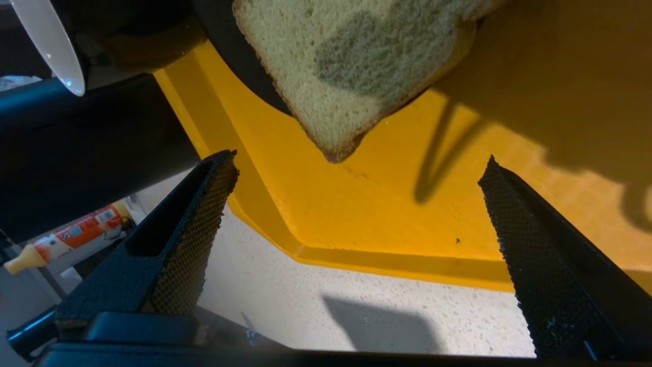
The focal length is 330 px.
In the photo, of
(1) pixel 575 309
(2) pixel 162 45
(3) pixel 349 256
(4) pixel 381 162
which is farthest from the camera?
(3) pixel 349 256

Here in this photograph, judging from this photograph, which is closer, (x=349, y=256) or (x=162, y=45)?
(x=162, y=45)

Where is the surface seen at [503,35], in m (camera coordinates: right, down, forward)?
(0.070, -0.059, 0.130)

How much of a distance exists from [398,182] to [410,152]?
25mm

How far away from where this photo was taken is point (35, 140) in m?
0.254

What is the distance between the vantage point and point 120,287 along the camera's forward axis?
0.219 ft

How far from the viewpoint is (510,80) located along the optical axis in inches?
5.38

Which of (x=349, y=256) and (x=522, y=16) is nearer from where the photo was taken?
(x=522, y=16)

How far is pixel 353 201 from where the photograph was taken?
0.784 feet

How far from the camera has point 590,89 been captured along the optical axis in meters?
0.122

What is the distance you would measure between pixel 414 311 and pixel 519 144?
0.541ft

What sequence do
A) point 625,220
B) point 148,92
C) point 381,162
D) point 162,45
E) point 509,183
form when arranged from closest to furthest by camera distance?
point 509,183, point 625,220, point 381,162, point 162,45, point 148,92

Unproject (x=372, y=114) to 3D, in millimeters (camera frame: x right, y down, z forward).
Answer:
(19, -31, 147)

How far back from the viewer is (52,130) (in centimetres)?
26.1

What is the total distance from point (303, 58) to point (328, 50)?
17mm

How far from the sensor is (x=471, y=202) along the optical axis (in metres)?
0.177

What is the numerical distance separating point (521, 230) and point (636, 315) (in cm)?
3.3

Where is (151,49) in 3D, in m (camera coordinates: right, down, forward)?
(-0.121, -0.091, 0.220)

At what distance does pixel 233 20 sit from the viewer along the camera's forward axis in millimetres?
197

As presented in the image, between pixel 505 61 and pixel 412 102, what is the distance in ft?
0.143

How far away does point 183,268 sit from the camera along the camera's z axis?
83 mm

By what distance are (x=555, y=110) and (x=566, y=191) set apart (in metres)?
0.038

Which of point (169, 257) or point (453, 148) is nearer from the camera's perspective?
point (169, 257)
